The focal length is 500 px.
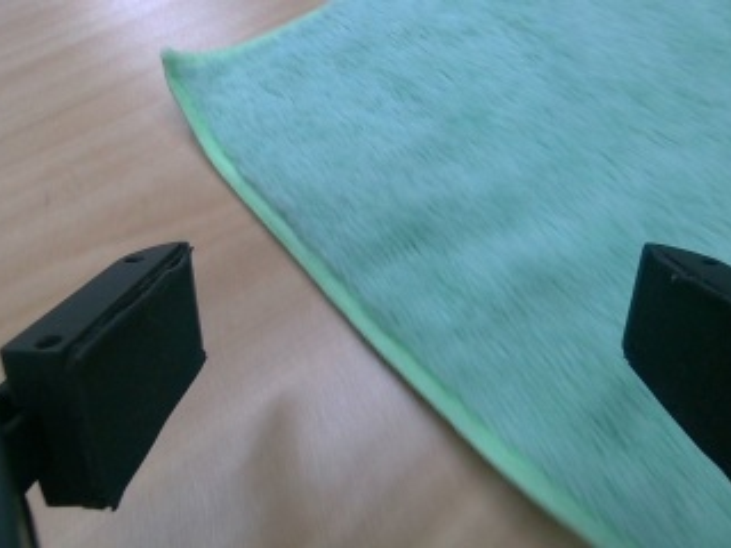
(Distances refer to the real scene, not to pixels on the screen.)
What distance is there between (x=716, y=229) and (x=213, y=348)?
0.518ft

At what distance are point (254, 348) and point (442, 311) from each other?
0.177 feet

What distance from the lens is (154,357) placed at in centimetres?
8.0

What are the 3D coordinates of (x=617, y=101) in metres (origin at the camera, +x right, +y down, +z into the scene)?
(0.094, -0.064, 0.181)

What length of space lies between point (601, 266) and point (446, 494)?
0.081 m

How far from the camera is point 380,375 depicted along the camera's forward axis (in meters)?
0.135

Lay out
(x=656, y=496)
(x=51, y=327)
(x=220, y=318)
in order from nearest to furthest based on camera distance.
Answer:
(x=51, y=327) < (x=656, y=496) < (x=220, y=318)

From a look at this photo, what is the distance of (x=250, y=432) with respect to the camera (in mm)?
129

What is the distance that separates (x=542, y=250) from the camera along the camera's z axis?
15.1cm

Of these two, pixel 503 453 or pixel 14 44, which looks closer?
pixel 503 453

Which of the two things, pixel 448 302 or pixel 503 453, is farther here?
pixel 448 302

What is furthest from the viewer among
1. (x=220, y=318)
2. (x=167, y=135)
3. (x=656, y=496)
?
(x=167, y=135)

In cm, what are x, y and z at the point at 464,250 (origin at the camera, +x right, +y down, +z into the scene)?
(3.1, -0.7, 15.3)

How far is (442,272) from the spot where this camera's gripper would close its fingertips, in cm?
3.9

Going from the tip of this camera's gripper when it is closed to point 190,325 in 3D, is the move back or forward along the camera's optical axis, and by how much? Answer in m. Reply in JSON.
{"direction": "back", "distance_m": 0.020}

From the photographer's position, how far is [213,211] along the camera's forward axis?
0.164 meters

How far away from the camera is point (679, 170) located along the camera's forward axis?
16.4 centimetres

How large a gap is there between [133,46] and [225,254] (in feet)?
0.375

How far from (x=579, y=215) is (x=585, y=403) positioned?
6.1 centimetres

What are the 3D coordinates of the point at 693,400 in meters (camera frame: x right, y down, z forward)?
(0.052, 0.020, 0.076)

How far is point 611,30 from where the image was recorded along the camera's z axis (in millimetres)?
201

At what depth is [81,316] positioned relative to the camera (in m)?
0.069

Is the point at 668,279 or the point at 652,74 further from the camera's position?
the point at 652,74

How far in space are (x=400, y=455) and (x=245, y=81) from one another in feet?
0.490

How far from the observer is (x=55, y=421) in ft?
0.210

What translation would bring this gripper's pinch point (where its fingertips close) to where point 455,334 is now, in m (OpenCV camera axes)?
(0.012, 0.015, 0.028)

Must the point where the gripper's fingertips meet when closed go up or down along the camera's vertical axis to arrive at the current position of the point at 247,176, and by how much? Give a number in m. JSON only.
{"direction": "up", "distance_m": 0.035}
